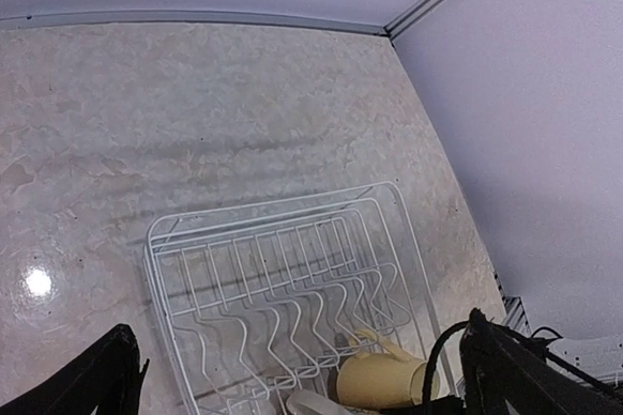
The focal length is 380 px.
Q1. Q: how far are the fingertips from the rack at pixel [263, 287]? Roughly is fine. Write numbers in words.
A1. Thirty-five centimetres.

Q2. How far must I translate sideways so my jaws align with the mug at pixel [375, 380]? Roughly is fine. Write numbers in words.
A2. Right: nine centimetres.

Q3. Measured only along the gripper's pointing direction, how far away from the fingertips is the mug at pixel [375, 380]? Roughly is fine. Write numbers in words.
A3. Sixteen centimetres.

